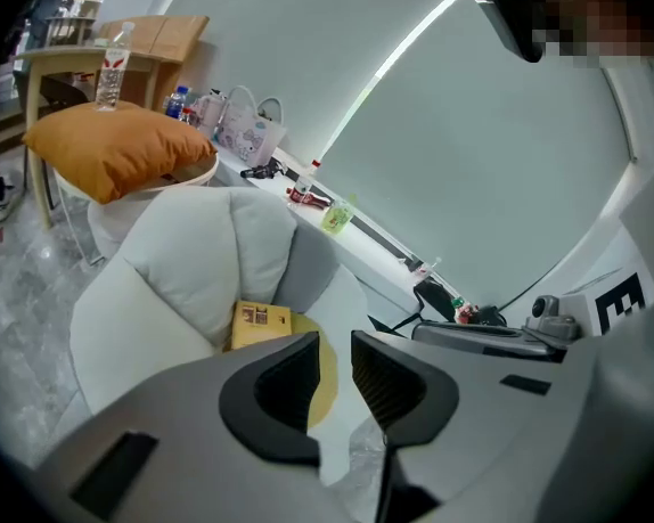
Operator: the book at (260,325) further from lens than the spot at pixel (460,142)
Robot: no
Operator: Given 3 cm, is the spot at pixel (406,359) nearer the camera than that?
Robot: no
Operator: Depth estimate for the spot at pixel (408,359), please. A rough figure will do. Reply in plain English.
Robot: The spot at pixel (408,359) lies at roughly 6 cm from the camera.
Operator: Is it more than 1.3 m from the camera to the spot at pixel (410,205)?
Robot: no
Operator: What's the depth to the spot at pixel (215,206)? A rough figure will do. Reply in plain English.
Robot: The spot at pixel (215,206) lies at roughly 31 cm from the camera.
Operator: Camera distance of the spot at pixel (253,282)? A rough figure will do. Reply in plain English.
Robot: Measured from the camera, the spot at pixel (253,282) is 45 cm away.
